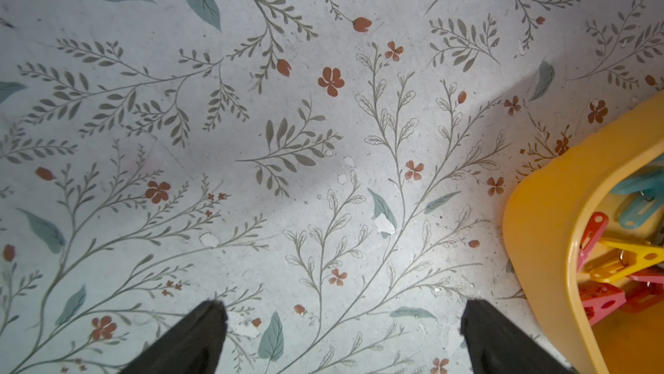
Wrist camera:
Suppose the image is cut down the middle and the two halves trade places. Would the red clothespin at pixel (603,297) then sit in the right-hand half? no
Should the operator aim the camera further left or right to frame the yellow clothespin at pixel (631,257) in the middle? right
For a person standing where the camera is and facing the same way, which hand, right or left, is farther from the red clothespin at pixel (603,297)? left
